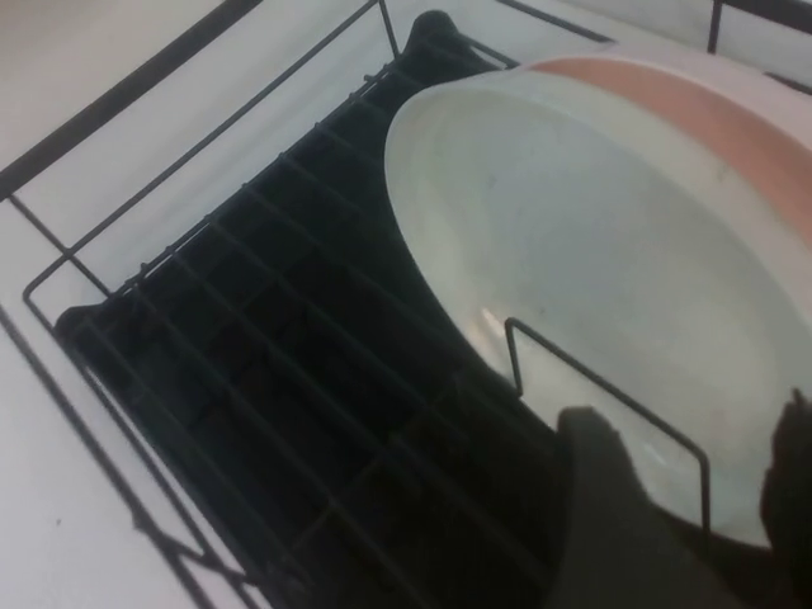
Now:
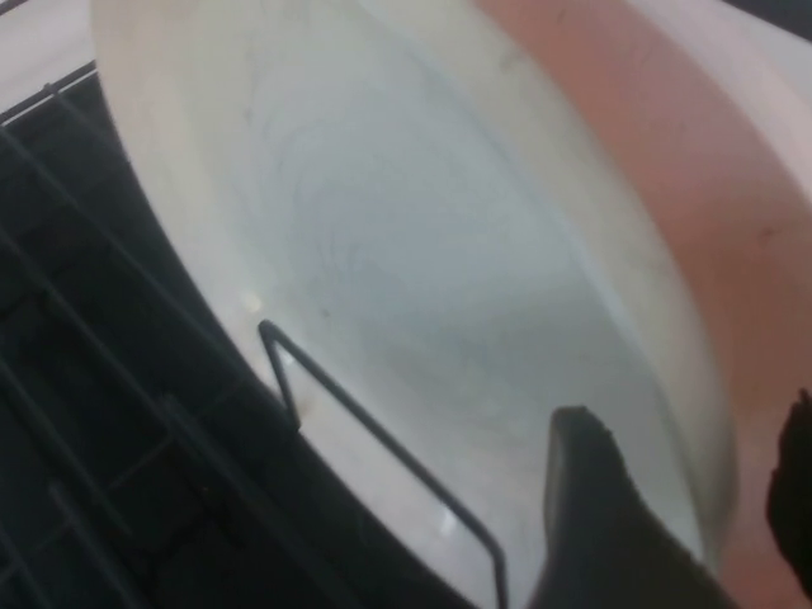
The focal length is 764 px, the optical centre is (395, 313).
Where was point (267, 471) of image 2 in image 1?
[496, 431]
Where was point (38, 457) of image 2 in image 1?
[323, 432]
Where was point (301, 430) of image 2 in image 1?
[521, 398]
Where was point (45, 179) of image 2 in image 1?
[288, 223]
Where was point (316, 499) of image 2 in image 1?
[538, 450]
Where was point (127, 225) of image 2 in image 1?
[358, 252]
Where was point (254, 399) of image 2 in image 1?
[478, 377]
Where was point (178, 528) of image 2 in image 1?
[436, 476]
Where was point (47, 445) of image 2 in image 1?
[328, 423]
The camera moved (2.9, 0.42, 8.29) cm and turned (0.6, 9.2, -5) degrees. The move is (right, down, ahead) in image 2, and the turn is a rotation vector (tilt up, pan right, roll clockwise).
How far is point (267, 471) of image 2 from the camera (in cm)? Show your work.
Match in image 1: (496, 431)
Lens distortion: small
Corrected for the turn = (496, 431) rotated by (-0.6, -9.2, 5) degrees = (362, 441)
Disparity in x = 362 − 267 = 95 px
Pixels from centre = 362 − 395 = -33 px
Depth = (focal length × move right − pixels from centre × move ahead) ÷ disparity = (764 × 2.9 − (-33) × 8.29) ÷ 95 = (2215.6 − (-273.57)) ÷ 95 = 2489.17 ÷ 95 = 26.2 cm
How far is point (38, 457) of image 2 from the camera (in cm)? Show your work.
Match in image 1: (323, 432)
Lens distortion: small
Corrected for the turn = (323, 432) rotated by (-0.6, -9.2, 5) degrees = (185, 431)
Disparity in x = 185 − 38 = 147 px
Pixels from centre = 185 − 395 = -210 px
Depth = (focal length × move right − pixels from centre × move ahead) ÷ disparity = (764 × 2.9 − (-210) × 8.29) ÷ 147 = (2215.6 − (-1740.9)) ÷ 147 = 3956.5 ÷ 147 = 26.9 cm
